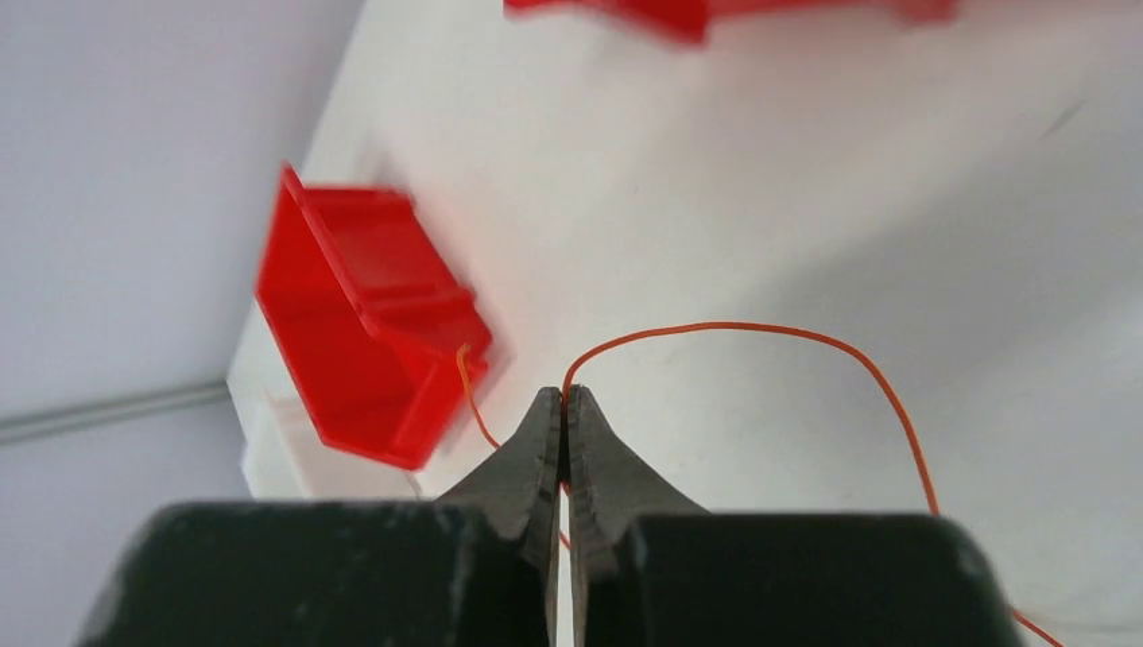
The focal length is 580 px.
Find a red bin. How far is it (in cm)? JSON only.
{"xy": [367, 303], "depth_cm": 31.8}
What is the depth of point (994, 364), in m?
0.19
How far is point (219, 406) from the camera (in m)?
0.81
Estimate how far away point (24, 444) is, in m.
0.68
